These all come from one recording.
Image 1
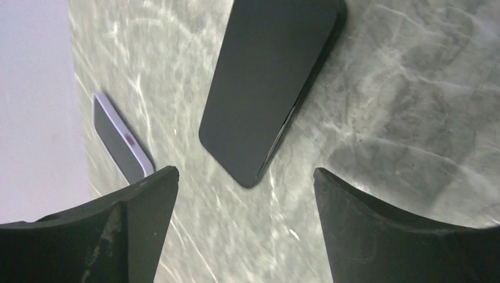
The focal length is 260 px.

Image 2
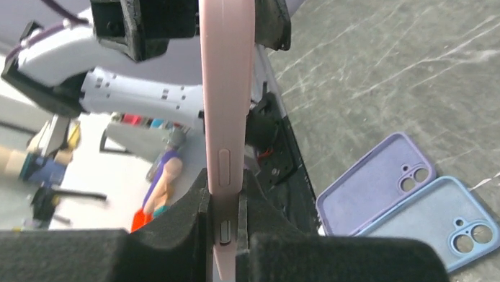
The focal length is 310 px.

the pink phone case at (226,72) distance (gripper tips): 3.0 in
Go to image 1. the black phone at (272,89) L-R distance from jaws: right 0.7 in
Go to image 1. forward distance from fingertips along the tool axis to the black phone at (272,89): 1.9 in
